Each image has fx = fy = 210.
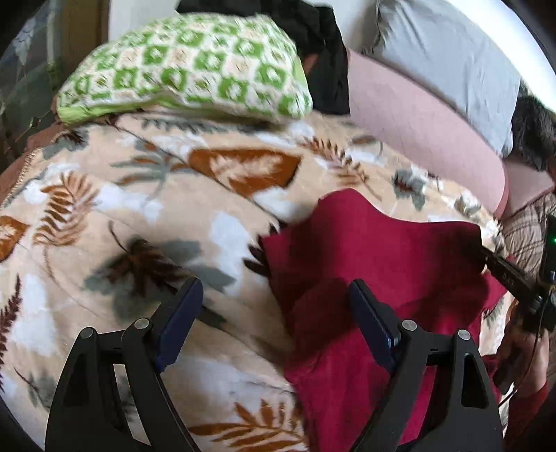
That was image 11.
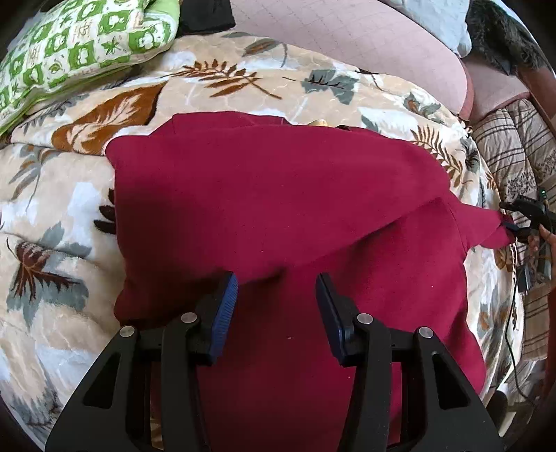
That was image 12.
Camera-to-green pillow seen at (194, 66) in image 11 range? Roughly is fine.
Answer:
23 centimeters
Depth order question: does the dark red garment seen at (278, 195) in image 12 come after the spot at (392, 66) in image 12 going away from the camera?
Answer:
no
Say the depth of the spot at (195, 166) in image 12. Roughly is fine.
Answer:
14 centimeters
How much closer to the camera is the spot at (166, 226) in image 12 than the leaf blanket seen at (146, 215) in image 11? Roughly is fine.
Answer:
9 centimeters
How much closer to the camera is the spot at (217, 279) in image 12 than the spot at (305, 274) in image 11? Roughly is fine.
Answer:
6 centimeters
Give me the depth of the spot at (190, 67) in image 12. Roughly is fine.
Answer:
24 centimeters
